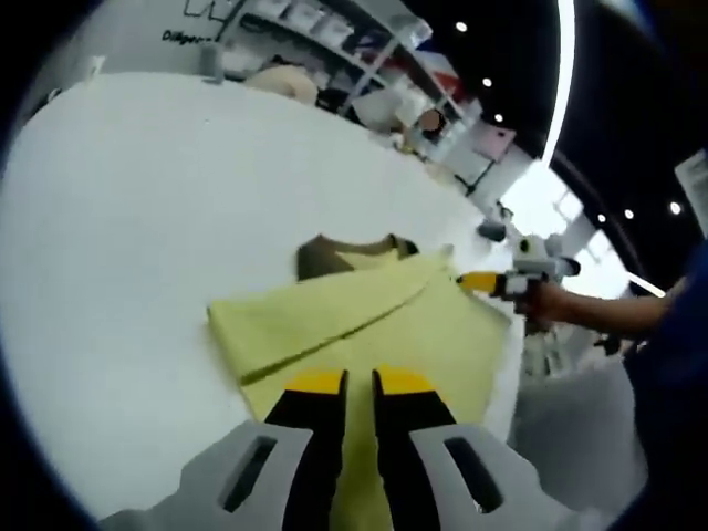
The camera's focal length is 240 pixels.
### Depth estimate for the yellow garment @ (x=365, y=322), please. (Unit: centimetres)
~17.2 cm

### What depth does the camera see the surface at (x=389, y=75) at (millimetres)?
~2191 mm

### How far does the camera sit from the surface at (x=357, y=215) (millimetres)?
~313 mm

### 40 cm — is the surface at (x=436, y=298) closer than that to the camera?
Yes

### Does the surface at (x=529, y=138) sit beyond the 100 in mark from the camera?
Yes

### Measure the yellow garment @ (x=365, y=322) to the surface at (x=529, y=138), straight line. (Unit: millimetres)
~5658 mm

